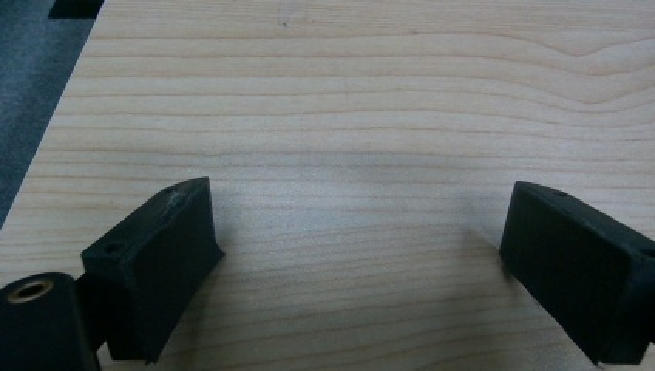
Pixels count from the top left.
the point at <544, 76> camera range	13.0 cm.
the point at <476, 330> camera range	9.0 cm.
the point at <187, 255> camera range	7.7 cm.
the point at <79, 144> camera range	11.5 cm.
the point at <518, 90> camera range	12.7 cm.
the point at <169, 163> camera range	11.2 cm.
